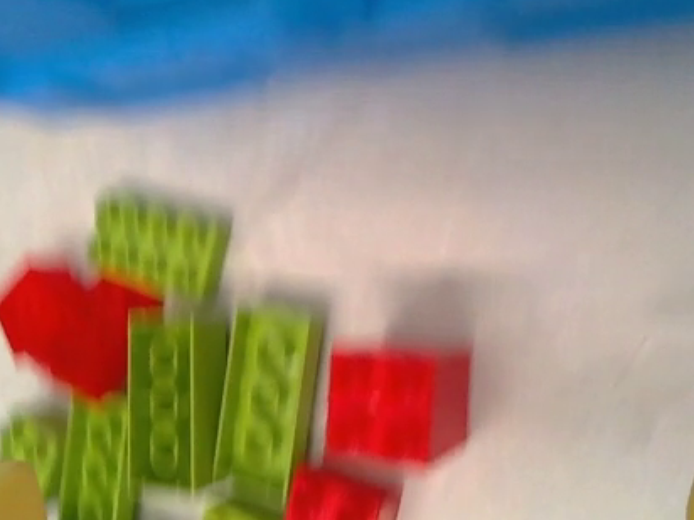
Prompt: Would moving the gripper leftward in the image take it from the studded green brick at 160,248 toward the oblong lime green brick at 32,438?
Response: yes

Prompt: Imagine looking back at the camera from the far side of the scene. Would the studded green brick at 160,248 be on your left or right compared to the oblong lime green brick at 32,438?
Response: left

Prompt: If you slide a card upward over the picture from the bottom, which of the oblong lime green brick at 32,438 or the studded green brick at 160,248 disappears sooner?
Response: the oblong lime green brick

